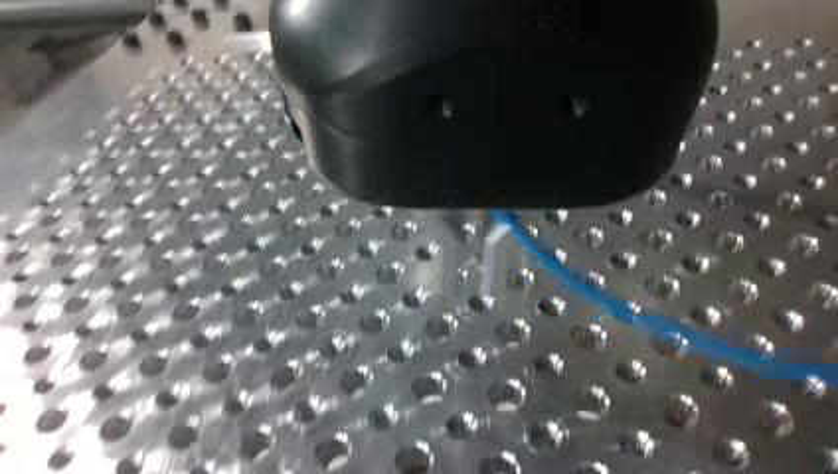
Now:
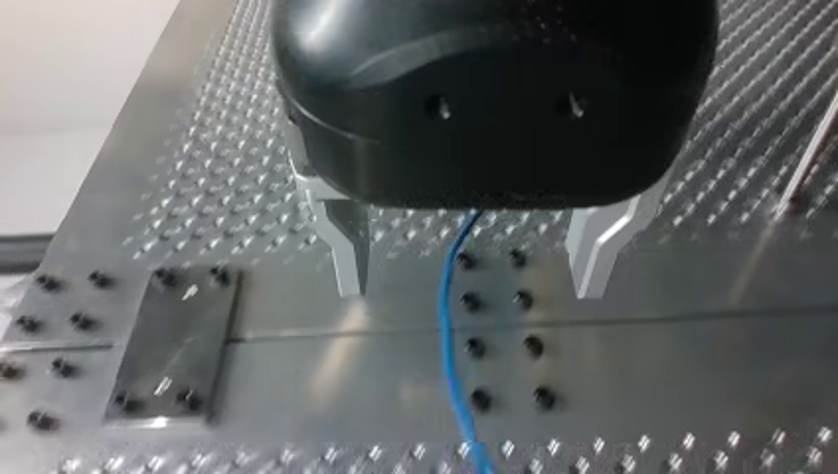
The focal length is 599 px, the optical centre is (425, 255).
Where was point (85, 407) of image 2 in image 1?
[211, 34]
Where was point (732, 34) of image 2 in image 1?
out of view
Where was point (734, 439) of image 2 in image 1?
[808, 41]
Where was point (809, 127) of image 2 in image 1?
out of view
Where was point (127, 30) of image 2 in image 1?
out of view
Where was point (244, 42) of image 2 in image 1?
out of view
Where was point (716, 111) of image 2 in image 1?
out of view
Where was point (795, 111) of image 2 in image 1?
out of view
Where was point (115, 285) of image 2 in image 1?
out of view
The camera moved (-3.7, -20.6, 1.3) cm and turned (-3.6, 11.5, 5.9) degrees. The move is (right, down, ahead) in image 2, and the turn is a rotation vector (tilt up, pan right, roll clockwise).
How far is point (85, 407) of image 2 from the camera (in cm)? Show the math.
Same point in image 1: (211, 34)
Lens distortion: small
With the camera's turn undone = (211, 34) rotated by (3.6, -11.5, -5.9) degrees = (27, -3)
Shift in y = -3 − 407 = -410 px
Pixels from centre = -3 − 255 = -258 px
Depth = (focal length × move down − pixels from centre × move ahead) / shift = (599 × (-20.6) − (-258) × 1.3) / (-410) = (-12339.4 − (-335.4)) / (-410) = -12004 / (-410) = 29.3 cm
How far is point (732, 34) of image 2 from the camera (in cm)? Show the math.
Same point in image 1: out of view, so can't triangulate
Depth by eye ≈ 50.5 cm
